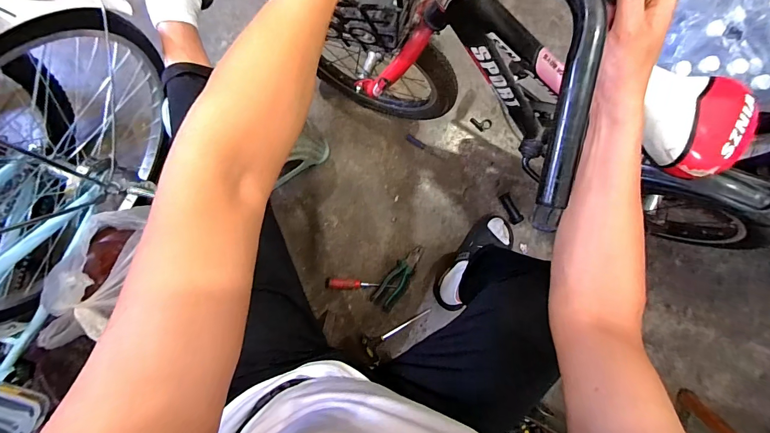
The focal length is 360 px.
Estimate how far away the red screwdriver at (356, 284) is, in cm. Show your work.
Edge pixels: (325, 283), (380, 286)
Actual size parallel to the image plane ≈ 14.6 cm
Size in pixels = √((380 - 325)² + (286 - 283)²) = 55 px
Depth = focal length · actual size / size in pixels = 360 · 14.6 / 55 = 95.6 cm
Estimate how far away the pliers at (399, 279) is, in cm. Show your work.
Edge pixels: (422, 247), (374, 305)
Actual size parallel to the image plane ≈ 19.9 cm
Size in pixels = √((422 - 374)² + (305 - 247)²) = 75 px
Depth = focal length · actual size / size in pixels = 360 · 19.9 / 75 = 95.5 cm
